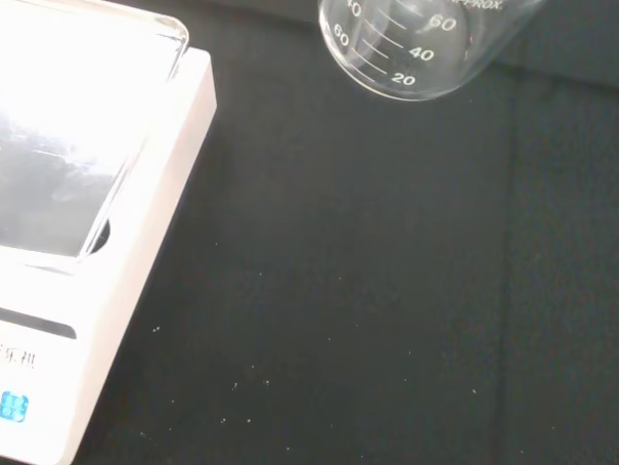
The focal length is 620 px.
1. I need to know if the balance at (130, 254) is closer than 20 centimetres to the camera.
No
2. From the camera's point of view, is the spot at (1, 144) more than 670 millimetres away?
No
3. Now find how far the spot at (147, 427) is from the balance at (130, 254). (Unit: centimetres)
Approximately 9.0 centimetres
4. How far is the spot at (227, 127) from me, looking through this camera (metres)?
Approximately 0.414 metres
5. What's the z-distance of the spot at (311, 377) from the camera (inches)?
Approximately 13.5 inches
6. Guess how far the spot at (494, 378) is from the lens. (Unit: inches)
Approximately 13.8 inches
